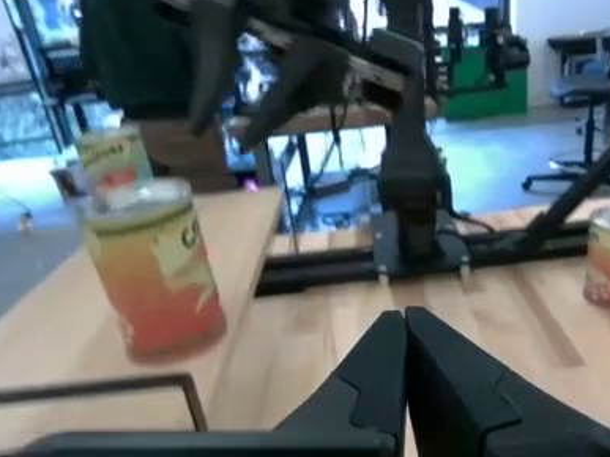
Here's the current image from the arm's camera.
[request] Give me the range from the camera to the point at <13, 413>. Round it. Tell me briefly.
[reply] 30 cm or so.
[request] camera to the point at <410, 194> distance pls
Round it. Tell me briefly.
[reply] 63 cm from the camera.
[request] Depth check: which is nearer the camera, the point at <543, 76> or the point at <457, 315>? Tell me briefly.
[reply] The closer one is the point at <457, 315>.
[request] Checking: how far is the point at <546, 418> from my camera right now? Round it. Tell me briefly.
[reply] It's about 6 cm away.
